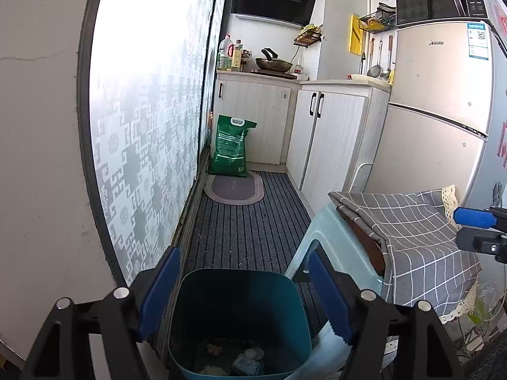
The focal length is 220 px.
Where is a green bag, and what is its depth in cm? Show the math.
Position in the image: (228, 162)
Endpoints: (228, 175), (237, 118)
Size in pixels = sqrt((237 - 228)^2 + (175 - 118)^2) = 58 px
True size: about 41.2 cm
Depth = focal length * true size / size in pixels = 220 * 41.2 / 58 = 156.3 cm
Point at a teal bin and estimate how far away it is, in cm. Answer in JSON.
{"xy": [257, 306], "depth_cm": 45.3}
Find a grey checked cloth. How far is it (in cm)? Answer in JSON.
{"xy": [396, 220], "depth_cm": 32.6}
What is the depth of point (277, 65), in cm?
145.6
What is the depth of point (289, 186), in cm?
148.4
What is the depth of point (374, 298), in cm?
6.7
